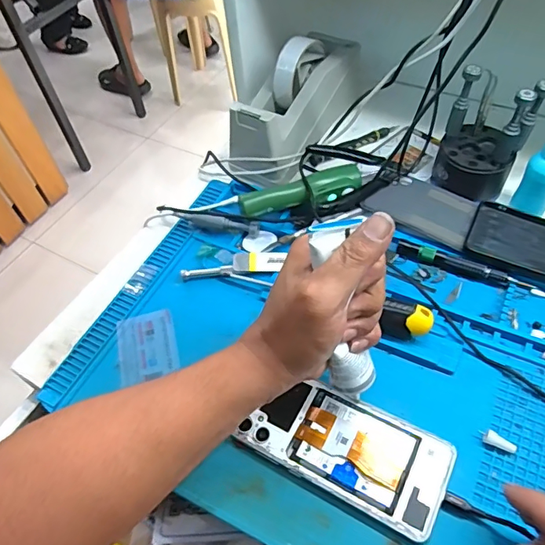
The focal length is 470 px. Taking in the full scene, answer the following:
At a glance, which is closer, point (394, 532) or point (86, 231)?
point (394, 532)

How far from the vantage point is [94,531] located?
29.3cm

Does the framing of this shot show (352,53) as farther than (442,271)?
Yes

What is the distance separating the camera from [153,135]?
1.956 metres

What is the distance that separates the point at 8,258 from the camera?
60.96 inches

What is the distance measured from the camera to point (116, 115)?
204.1cm

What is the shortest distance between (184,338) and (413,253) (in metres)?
0.246

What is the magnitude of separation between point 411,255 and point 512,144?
0.490 feet

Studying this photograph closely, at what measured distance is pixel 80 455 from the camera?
29.5 centimetres

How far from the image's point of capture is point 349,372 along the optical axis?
1.136ft

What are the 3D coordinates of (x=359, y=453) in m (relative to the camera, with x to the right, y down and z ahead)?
(0.067, 0.140, 0.364)

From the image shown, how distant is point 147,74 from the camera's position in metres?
2.159

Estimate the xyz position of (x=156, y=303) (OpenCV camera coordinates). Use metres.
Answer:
(-0.117, 0.031, 0.474)

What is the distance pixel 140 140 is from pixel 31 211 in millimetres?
546

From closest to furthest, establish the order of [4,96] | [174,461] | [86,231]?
[174,461]
[4,96]
[86,231]

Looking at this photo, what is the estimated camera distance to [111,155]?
6.253 feet

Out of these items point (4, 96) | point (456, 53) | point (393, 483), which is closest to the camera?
point (393, 483)

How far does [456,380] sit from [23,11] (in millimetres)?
1631

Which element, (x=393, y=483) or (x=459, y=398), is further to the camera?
(x=459, y=398)

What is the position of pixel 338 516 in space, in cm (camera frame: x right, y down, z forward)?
(4.8, 17.8, 34.2)

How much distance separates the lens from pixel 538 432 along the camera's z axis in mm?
377

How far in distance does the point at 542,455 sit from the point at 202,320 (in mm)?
312

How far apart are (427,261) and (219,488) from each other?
29.0cm
